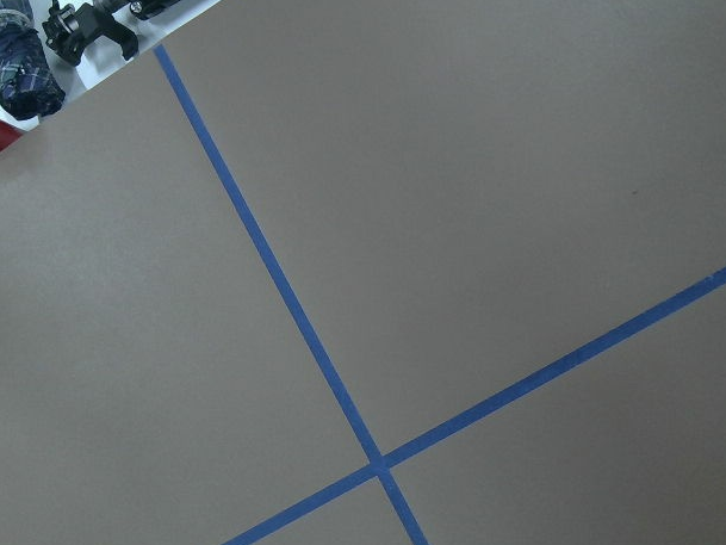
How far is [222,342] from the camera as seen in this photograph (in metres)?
0.440

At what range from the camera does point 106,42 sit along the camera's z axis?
59.7 centimetres

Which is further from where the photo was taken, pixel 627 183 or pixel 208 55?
pixel 208 55

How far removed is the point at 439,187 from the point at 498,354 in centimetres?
13.2

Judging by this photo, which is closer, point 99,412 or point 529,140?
point 529,140

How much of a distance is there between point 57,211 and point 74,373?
14.1 centimetres

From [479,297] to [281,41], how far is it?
10.39 inches

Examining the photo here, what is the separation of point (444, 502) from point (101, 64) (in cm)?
55.5

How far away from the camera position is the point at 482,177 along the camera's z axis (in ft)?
1.366

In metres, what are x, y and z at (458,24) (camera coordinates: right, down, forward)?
(0.074, -0.193, 0.433)

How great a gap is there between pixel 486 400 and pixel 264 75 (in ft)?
1.023

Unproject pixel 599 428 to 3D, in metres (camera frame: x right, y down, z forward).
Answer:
(0.163, 0.108, 0.382)

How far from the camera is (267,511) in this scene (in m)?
0.419

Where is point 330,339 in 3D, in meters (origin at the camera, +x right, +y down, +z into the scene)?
(-0.025, 0.051, 0.424)

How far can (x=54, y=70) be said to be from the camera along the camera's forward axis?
604 mm

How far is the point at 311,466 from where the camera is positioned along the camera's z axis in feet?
1.366

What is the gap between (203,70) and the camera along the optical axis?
0.470m

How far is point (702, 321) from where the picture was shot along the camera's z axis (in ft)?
1.239

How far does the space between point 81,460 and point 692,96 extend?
1.791 ft

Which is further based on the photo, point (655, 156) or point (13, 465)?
point (13, 465)

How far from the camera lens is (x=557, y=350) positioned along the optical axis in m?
0.393
